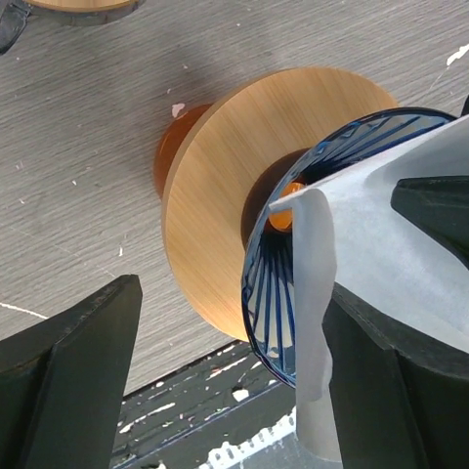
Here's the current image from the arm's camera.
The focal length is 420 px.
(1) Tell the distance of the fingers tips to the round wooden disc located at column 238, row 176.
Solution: 1.6in
